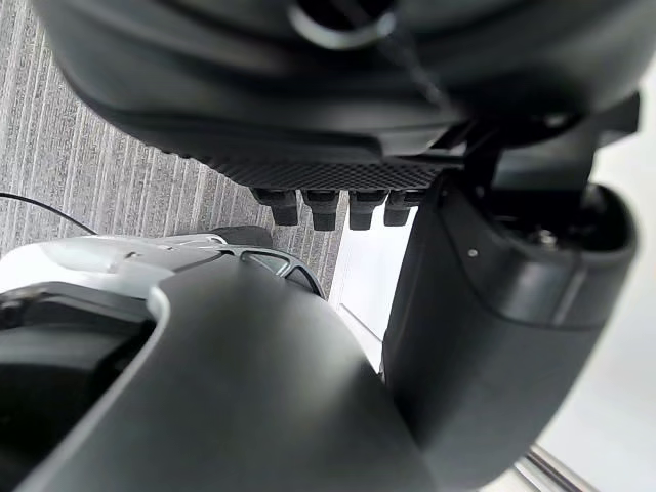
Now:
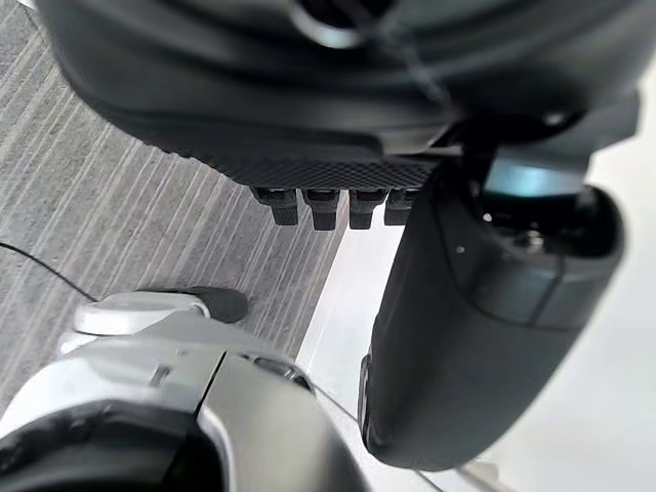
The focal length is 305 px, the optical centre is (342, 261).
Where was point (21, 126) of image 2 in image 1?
[10, 98]
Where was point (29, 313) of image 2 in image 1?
hidden
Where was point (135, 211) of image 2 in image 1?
[139, 162]
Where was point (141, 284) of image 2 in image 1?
[167, 233]
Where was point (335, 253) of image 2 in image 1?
hidden
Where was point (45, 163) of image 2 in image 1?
[43, 130]
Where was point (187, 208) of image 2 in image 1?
hidden
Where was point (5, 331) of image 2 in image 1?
hidden
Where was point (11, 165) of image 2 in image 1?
[15, 140]
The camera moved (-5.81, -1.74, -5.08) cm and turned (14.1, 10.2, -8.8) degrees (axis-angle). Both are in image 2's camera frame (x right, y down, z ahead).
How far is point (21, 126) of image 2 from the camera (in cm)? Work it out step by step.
Match in image 1: (10, 98)
Lens distortion: too large to triangulate
Estimated depth ≈ 50.4 cm
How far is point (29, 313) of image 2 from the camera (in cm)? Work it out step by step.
Match in image 1: hidden, so can't triangulate
Estimated depth ≈ 50.0 cm
